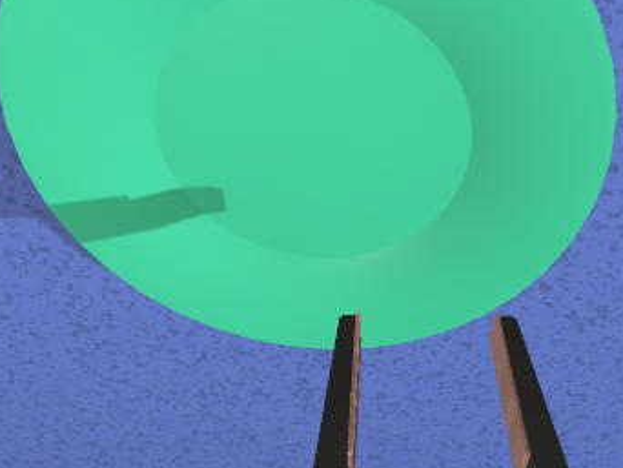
Along the tool's pointing axis, how far past the tip is the plate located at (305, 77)?
Answer:
55 mm
lateral delta fingertips to the plate
Answer:
33 mm left
